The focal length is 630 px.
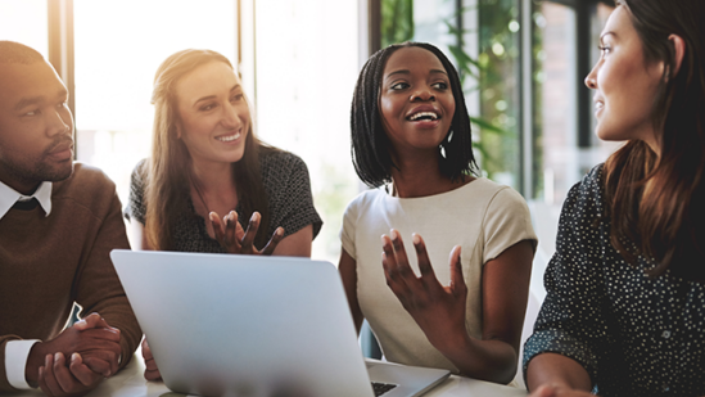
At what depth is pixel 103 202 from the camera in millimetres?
1527

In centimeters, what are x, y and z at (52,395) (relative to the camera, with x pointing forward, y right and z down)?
(109, -52, 34)

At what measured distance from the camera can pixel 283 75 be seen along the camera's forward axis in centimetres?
329

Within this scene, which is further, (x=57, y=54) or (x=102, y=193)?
(x=57, y=54)

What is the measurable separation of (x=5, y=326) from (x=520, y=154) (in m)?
4.08

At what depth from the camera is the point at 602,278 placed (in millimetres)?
1094

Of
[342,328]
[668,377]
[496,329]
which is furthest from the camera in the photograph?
[496,329]

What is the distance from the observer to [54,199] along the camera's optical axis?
4.80ft

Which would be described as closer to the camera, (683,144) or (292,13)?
(683,144)

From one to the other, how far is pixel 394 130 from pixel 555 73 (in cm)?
406

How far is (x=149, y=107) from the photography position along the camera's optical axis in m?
2.56

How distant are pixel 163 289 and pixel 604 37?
2.73ft

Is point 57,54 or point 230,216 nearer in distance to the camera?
point 230,216

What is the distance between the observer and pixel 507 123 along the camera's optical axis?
4.59 meters

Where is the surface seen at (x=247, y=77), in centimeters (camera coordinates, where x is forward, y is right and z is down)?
(306, -51, -58)

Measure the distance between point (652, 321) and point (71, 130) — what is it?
132 centimetres

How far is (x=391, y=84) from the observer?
1539 mm

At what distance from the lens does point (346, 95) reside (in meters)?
3.40

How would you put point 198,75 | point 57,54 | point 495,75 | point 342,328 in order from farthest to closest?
point 495,75 > point 57,54 > point 198,75 > point 342,328

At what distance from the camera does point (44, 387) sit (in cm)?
109

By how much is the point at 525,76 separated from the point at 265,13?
2407mm

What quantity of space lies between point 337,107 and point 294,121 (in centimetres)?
25

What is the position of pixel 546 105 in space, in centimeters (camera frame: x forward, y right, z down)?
(514, 159, -76)
